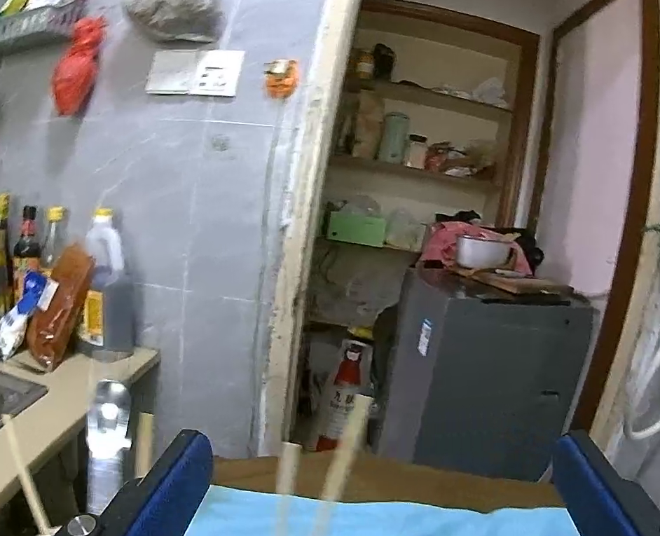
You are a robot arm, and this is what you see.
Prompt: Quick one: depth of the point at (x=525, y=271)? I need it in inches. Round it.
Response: Approx. 63 in.

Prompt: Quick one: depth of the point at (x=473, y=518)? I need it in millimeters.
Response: Approx. 372 mm.

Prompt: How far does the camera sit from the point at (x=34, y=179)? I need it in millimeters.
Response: Approx. 721 mm.

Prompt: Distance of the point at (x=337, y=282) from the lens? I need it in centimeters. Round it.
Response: Approx. 203 cm.

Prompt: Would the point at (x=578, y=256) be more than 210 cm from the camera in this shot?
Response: No.

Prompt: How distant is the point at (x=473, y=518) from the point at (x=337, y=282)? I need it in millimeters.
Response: Approx. 1674 mm.

